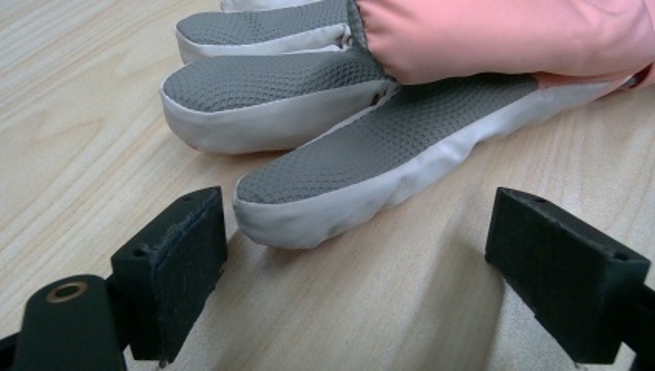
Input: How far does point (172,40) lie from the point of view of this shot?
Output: It's about 14.9 centimetres away.
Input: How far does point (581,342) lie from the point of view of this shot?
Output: It's about 6.1 centimetres away.
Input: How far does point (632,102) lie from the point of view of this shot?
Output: It's about 13.3 centimetres away.
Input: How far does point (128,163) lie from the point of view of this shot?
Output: It's about 11.9 centimetres away.
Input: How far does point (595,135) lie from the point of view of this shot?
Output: It's about 12.6 centimetres away.
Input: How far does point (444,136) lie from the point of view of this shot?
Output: It's about 9.7 centimetres away.
